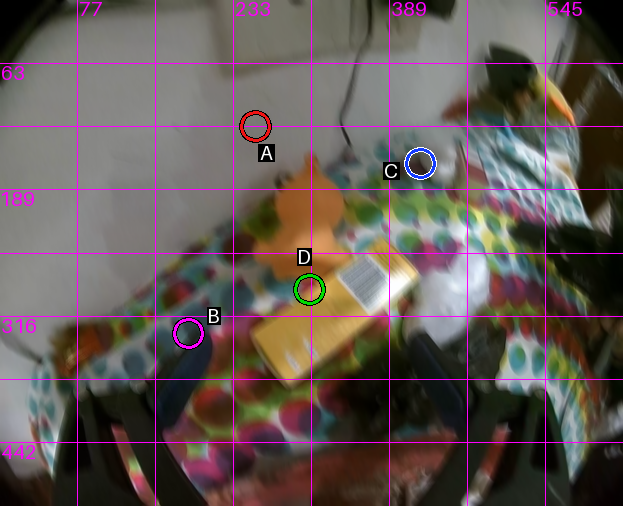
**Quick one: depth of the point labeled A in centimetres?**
13.4 centimeters.

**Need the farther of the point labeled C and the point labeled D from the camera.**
The point labeled C.

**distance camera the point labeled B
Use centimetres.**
15.1 centimeters.

